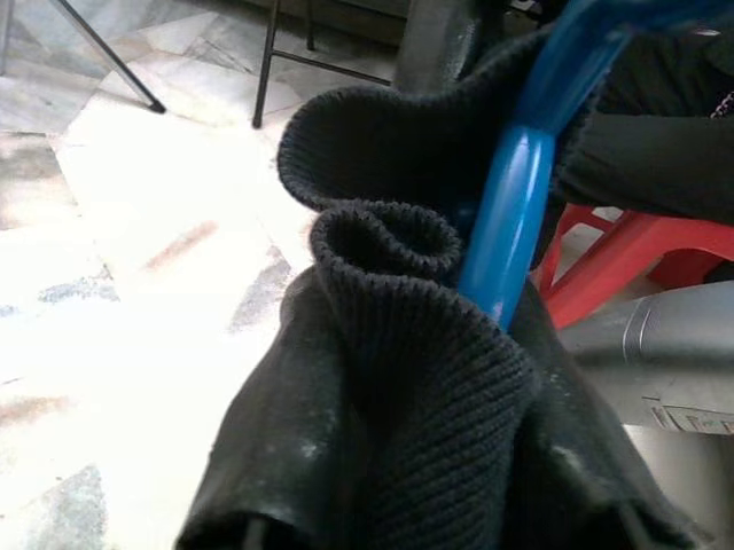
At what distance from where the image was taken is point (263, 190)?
1.046m

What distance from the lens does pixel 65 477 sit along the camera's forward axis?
2.242 ft

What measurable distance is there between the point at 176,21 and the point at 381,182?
1.582 metres

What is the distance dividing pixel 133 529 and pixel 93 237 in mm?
549

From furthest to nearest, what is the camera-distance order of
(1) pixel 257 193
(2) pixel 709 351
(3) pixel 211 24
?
(3) pixel 211 24 > (1) pixel 257 193 > (2) pixel 709 351

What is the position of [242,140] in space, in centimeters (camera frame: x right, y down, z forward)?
(-30.7, -33.9, 112.0)

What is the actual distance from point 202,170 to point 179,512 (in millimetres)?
707

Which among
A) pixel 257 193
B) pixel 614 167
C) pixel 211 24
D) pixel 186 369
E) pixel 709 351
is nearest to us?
pixel 709 351

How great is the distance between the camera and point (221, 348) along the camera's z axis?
83.8 centimetres

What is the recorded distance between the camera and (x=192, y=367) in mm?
809

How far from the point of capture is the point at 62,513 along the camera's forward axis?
0.659 m

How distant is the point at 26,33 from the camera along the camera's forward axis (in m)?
1.224

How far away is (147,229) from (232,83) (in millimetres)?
523

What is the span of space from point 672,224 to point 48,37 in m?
1.524

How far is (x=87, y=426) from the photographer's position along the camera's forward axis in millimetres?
726

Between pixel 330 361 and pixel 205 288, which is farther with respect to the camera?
pixel 205 288

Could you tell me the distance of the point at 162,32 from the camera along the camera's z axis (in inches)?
51.63

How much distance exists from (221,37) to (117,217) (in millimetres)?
704

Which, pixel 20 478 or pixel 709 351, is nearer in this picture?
pixel 709 351

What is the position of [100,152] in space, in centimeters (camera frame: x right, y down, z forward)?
(-60.3, -28.5, 102.9)

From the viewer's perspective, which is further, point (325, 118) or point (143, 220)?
point (143, 220)

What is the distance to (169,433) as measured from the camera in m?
0.743

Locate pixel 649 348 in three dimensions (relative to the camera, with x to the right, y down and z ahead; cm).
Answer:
(19.4, 4.8, 31.8)
